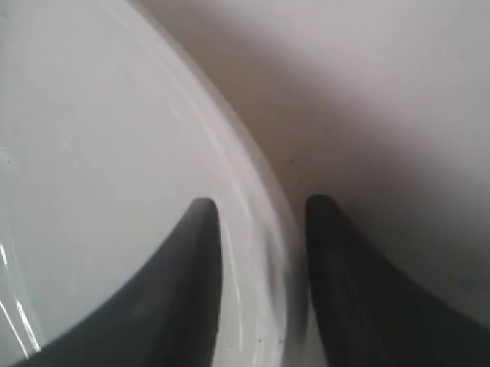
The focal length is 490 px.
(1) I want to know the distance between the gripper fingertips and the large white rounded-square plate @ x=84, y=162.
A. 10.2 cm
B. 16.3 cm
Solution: A. 10.2 cm
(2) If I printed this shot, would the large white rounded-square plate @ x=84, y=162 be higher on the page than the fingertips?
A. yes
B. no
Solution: A. yes
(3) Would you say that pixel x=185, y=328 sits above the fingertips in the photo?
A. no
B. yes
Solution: A. no
